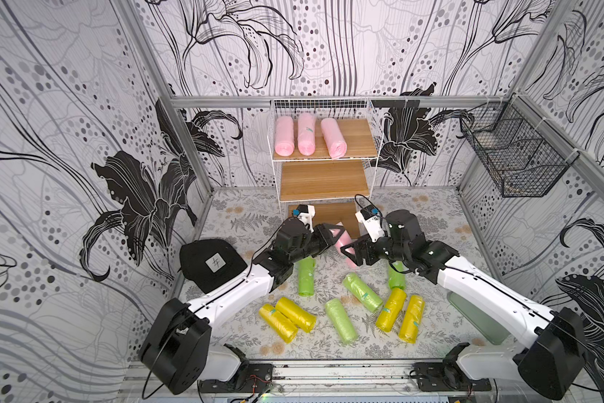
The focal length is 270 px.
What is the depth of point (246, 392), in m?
0.729
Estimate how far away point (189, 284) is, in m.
0.942
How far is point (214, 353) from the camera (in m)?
0.556
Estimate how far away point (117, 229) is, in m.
0.725
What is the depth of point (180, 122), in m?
0.987
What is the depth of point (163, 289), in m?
0.946
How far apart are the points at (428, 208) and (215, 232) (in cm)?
90.8
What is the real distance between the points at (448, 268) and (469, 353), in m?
0.252
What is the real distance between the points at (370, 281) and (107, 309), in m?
0.776
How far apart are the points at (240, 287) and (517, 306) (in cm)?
49.5
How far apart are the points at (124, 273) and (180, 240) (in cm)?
29.0
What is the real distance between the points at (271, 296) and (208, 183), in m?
0.634
